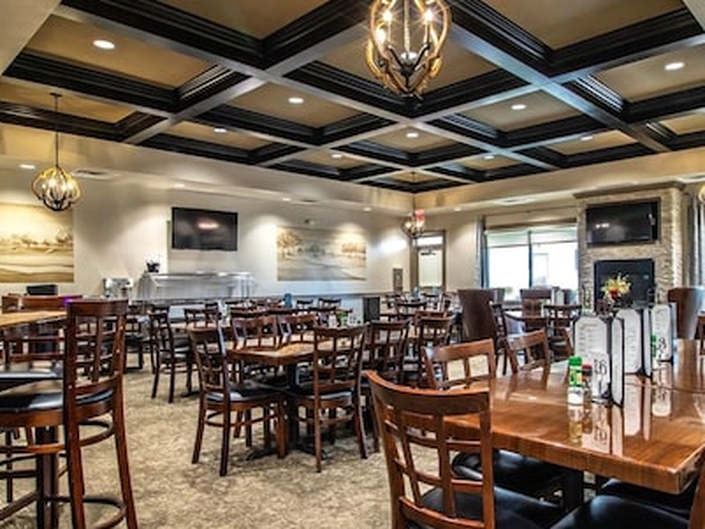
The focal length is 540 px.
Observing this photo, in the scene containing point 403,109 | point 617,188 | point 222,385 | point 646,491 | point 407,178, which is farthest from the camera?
point 407,178

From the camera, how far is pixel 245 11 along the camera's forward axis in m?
4.47

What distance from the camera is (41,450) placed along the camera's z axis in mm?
2110

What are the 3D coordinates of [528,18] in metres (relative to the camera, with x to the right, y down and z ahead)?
(1.50, -2.08, 4.59)

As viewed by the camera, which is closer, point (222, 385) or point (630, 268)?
point (222, 385)

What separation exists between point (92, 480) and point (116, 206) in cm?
644

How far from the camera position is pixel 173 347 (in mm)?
5500

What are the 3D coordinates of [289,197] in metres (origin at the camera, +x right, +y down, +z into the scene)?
(-1.17, -1.25, 10.31)

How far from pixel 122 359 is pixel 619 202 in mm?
9610

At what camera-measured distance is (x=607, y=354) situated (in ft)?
6.43

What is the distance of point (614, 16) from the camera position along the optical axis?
4.53 metres

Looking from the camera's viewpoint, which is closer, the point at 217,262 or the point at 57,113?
the point at 57,113

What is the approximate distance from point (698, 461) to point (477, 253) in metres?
11.6

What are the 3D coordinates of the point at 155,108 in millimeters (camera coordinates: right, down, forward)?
(-2237, -1779, 6377)

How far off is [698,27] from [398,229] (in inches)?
370

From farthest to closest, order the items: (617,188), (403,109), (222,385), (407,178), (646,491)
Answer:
(407,178) → (617,188) → (403,109) → (222,385) → (646,491)

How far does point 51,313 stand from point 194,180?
6156 mm

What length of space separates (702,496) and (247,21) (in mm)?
4642

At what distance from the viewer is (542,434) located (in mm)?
1475

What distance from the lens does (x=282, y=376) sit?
4.18 metres

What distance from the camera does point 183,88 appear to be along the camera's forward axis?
20.6 feet

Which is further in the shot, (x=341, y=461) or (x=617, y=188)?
(x=617, y=188)

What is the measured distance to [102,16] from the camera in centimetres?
412
